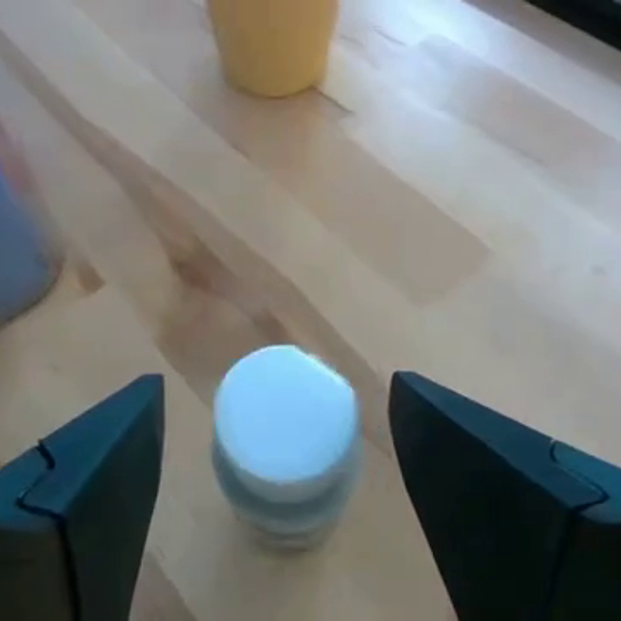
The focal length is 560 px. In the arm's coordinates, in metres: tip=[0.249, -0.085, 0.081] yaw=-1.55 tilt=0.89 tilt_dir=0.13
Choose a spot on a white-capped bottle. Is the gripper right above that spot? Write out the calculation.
White-capped bottle: pixel (283, 440)
Where the gripper would land: (291, 401)
Gap right in the image ≈ -0.001 m
Gap up in the image ≈ -0.009 m
Image right, in the arm's axes = (cos(yaw), sin(yaw)) = (cos(-1.55), sin(-1.55)) = (0.021, -1.000)
Image up, in the arm's axes = (-sin(yaw), cos(yaw)) = (1.000, 0.021)
Move = gap right × image right + gap up × image up = -0.001 × (0.021, -1.000) + (-0.009) × (1.000, 0.021) = (-0.009, 0.001) m
Target = tip + move = (0.249, -0.085) + (-0.009, 0.001) = (0.240, -0.084) m
Distance to move = √((-0.009)² + 0.001²) = 0.009 m
Lined up (within 0.02 m)? 0.009 < 0.02, so yes
